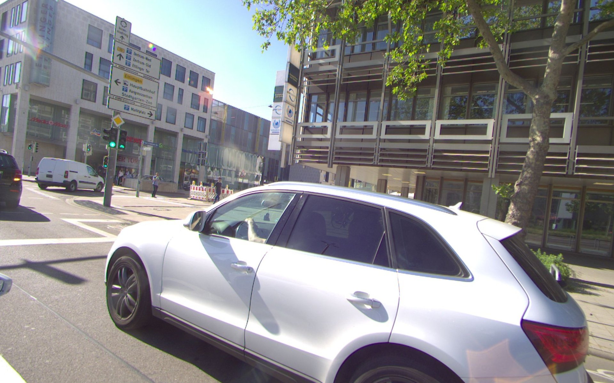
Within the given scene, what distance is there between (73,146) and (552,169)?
4994 centimetres

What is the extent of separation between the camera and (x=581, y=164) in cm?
1160

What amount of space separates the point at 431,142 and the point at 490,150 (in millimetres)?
2340

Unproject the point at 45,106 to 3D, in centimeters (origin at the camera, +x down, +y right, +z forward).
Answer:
(-1174, -3436, 4119)

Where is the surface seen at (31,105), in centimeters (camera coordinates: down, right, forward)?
(-1163, -3511, 4004)

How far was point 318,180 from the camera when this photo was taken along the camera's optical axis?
78867mm

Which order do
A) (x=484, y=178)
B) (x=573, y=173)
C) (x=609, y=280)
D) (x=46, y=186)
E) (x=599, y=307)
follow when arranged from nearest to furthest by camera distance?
(x=599, y=307) → (x=609, y=280) → (x=573, y=173) → (x=484, y=178) → (x=46, y=186)

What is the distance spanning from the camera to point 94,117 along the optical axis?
4584cm

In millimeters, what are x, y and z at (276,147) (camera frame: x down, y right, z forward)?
(-3313, -2110, 20675)

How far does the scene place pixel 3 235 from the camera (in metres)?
6.40

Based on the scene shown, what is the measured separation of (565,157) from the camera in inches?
465

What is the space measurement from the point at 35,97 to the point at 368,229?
5022 centimetres

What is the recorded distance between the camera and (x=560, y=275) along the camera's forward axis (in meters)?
1.69

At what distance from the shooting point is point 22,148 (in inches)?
1465

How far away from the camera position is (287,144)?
17543 millimetres

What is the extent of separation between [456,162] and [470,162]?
1.29 metres

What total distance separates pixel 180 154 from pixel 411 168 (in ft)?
155

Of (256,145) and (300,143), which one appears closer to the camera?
(300,143)

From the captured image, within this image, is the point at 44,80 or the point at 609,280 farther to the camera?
the point at 44,80

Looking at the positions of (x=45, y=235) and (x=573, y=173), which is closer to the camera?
(x=45, y=235)

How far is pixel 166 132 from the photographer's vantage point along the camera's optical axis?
178ft

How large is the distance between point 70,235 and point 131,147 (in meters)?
49.6

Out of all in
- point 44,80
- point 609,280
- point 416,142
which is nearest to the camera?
point 609,280
